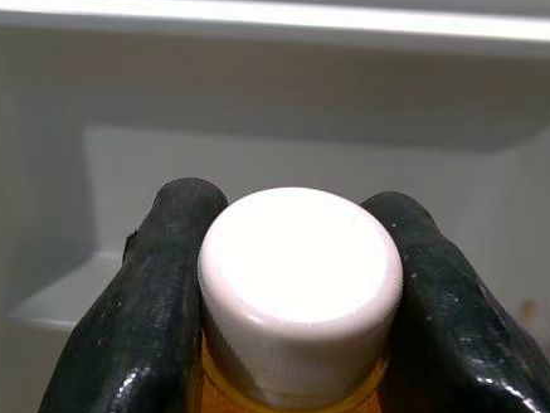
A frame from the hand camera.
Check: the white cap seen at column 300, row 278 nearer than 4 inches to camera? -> Yep.
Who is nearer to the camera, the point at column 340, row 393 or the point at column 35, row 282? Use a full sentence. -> Of the point at column 340, row 393 and the point at column 35, row 282, nearest the camera position is the point at column 340, row 393.
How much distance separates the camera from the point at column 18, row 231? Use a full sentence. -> The range from the camera to the point at column 18, row 231 is 12.9 inches.
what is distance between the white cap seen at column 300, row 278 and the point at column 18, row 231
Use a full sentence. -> The white cap seen at column 300, row 278 and the point at column 18, row 231 sit about 12.4 inches from each other.
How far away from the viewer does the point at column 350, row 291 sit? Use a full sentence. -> The range from the camera to the point at column 350, row 291 is 2.6 inches.
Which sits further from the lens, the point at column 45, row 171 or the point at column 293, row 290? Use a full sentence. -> Between the point at column 293, row 290 and the point at column 45, row 171, the object deeper in the scene is the point at column 45, row 171.
